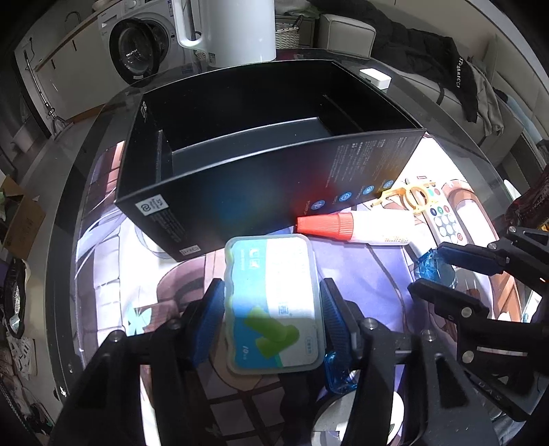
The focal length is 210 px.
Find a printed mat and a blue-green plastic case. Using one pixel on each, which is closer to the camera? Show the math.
Printed mat: at (363, 271), depth: about 13.2 cm
Blue-green plastic case: at (274, 302), depth: about 10.5 cm
Compare the depths: 10.5 < 13.2
Closer: blue-green plastic case
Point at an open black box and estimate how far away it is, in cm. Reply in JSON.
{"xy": [274, 151], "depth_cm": 8.1}
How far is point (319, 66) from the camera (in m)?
0.146
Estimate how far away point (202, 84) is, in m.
0.132
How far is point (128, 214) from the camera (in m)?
0.077
